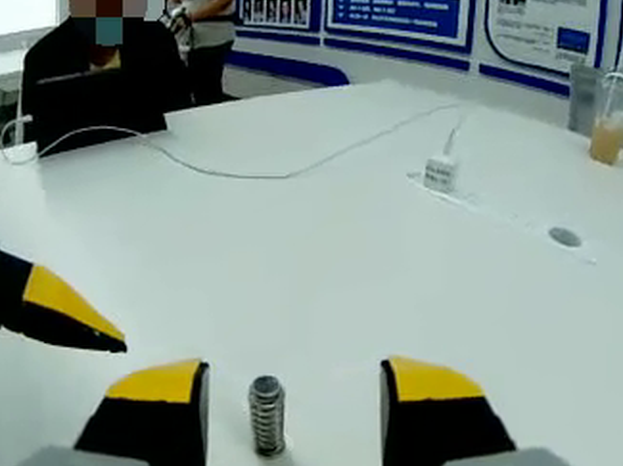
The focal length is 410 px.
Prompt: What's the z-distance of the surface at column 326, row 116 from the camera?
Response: Its depth is about 75.0 cm.

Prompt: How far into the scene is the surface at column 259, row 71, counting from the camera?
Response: 347.1 cm from the camera.

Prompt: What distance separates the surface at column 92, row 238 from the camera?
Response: I'd estimate 34.4 cm.

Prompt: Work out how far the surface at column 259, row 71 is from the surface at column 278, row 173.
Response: That's roughly 331.3 cm.

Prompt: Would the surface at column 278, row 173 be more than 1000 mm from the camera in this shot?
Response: no

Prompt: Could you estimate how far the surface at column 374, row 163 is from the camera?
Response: Somewhere near 54.5 cm.

